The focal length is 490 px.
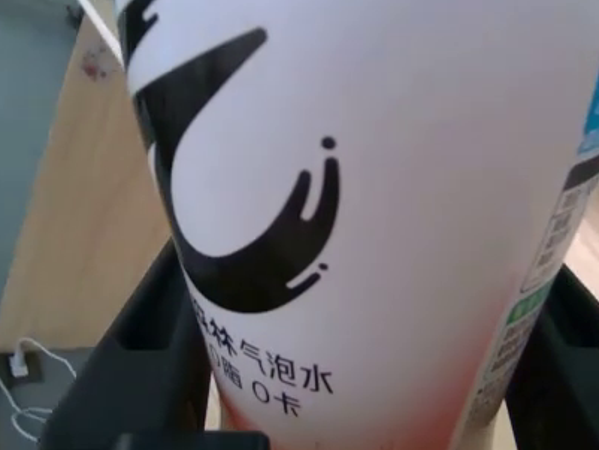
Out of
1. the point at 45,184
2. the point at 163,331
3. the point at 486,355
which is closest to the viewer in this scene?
the point at 486,355

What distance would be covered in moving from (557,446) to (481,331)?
0.086ft

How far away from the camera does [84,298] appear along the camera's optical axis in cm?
128.6

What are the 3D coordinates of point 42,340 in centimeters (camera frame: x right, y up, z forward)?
(-67.8, -30.4, 131.9)

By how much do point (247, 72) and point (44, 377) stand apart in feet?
4.823

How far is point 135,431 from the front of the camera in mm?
68

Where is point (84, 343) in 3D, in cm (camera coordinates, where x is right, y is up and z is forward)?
(-58.3, -32.1, 135.6)

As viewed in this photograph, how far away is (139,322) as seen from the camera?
0.089m

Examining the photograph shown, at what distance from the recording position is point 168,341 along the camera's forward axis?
8.6 centimetres

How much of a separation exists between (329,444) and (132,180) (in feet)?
3.792

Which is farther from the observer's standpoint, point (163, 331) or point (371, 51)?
point (163, 331)

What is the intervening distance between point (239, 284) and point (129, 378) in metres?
0.027

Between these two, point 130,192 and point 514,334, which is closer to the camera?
point 514,334

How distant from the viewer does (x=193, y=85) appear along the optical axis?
0.055 m

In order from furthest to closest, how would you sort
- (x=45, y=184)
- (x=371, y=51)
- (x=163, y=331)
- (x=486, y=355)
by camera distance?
1. (x=45, y=184)
2. (x=163, y=331)
3. (x=486, y=355)
4. (x=371, y=51)

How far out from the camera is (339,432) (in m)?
0.074

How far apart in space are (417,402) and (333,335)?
18 millimetres

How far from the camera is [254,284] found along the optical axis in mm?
64

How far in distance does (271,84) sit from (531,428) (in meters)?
0.073

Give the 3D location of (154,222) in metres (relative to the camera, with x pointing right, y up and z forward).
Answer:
(-0.358, 0.007, 1.232)

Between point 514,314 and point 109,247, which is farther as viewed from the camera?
point 109,247

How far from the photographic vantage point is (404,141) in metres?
0.049

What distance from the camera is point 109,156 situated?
3.631 ft
